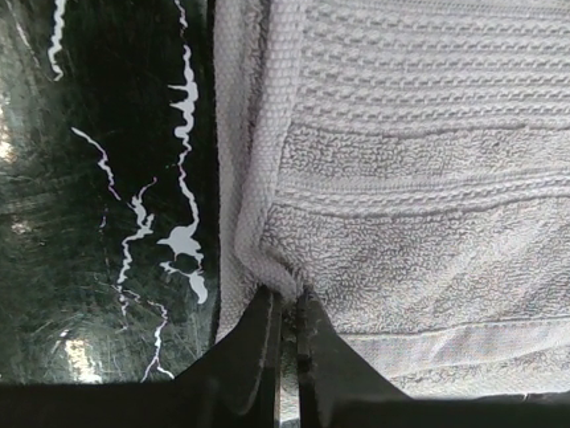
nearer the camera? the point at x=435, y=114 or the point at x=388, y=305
the point at x=435, y=114

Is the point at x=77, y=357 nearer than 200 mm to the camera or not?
yes

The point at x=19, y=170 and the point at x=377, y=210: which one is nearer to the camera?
the point at x=19, y=170

